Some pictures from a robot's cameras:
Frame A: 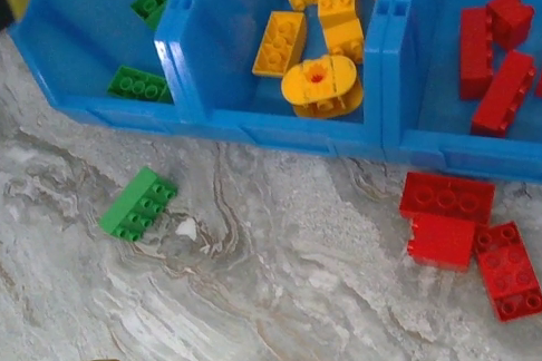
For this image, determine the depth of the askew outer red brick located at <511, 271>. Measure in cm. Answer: 29.3 centimetres
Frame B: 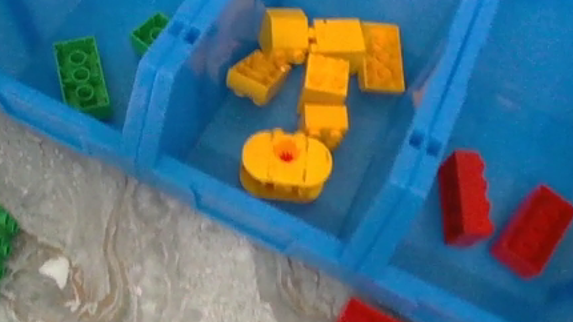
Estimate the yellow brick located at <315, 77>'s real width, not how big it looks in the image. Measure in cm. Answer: 3.5 centimetres
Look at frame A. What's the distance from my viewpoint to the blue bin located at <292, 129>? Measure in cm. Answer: 32.3 centimetres
